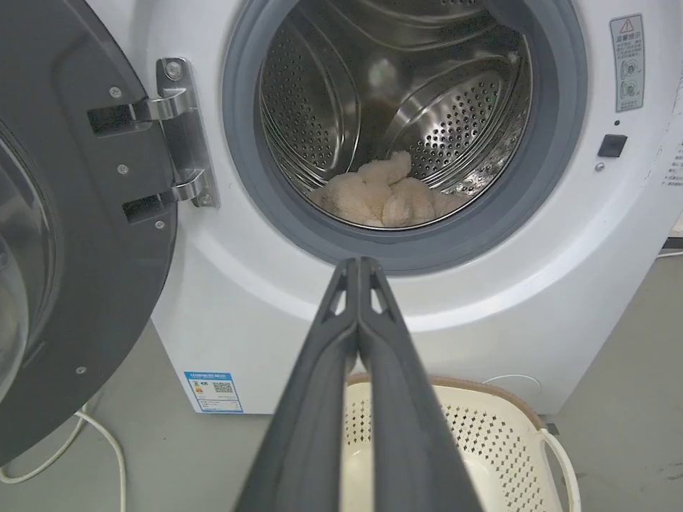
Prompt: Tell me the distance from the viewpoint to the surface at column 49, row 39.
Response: Roughly 21.9 centimetres.

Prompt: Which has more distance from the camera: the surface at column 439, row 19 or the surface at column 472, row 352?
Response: The surface at column 439, row 19, I'd say.

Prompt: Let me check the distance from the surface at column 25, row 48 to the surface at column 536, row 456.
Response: My estimate is 62.2 centimetres.

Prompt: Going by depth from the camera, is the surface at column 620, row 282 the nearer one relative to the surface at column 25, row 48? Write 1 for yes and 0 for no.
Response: 0

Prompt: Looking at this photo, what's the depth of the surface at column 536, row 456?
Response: 42.2 centimetres.

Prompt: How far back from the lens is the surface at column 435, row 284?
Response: Maybe 42.7 centimetres.

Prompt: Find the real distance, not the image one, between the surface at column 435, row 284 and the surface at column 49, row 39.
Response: They're about 40.4 centimetres apart.

